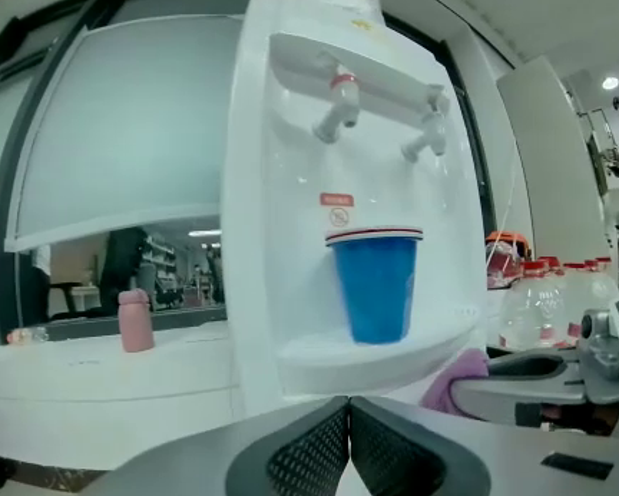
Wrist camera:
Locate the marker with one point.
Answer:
I can't find the marker in this picture.
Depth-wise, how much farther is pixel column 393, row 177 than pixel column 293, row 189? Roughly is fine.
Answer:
The gap is 38 mm.
